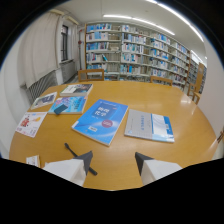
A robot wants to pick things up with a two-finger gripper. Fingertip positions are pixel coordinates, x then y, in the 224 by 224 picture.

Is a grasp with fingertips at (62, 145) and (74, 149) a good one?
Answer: No

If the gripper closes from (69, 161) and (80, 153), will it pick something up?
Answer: No

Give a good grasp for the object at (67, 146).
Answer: [[65, 151], [72, 145]]

